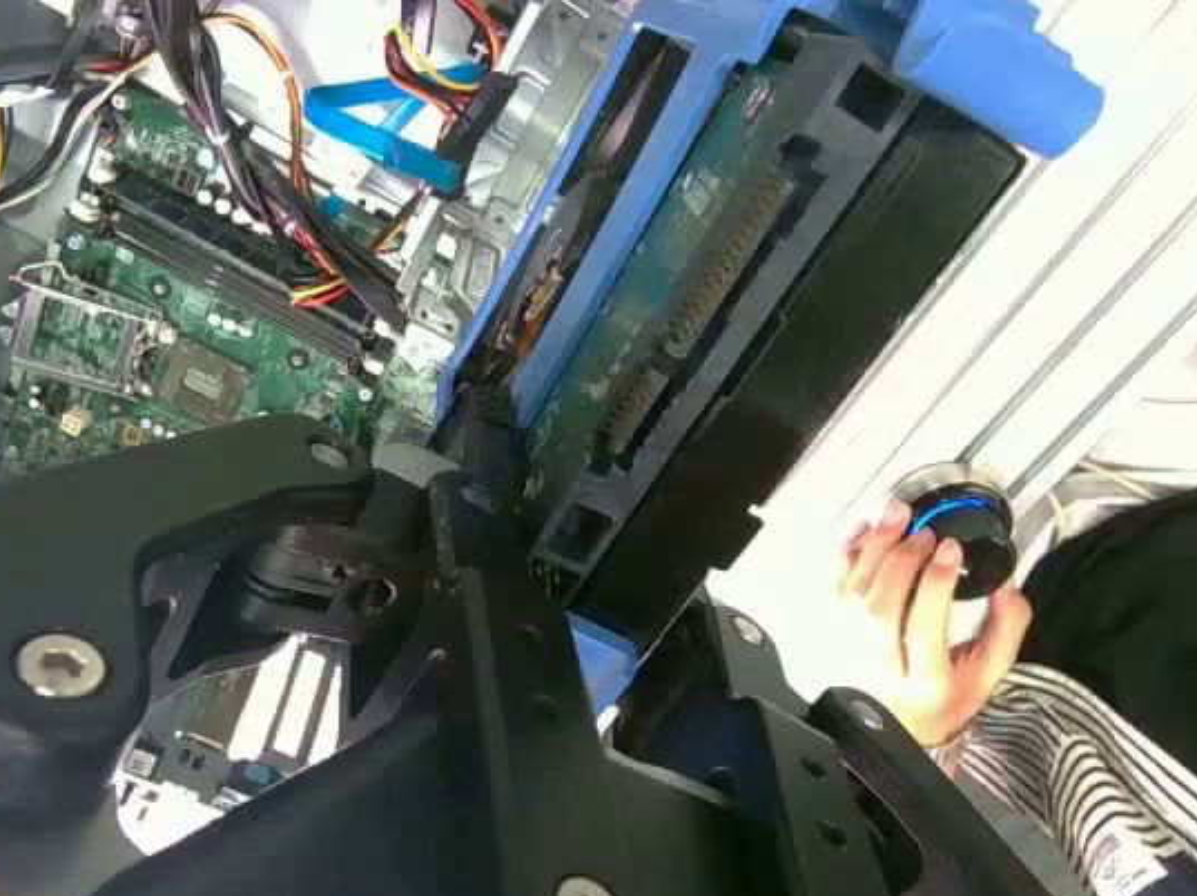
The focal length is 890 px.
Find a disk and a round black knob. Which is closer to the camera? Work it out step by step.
Disk: at (687, 310), depth ≈ 9.9 cm
Round black knob: at (959, 524), depth ≈ 47.4 cm
Depths: 9.9 < 47.4
Closer to the camera: disk
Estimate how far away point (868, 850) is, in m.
0.083
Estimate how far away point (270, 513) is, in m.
0.098
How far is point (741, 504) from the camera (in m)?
0.109
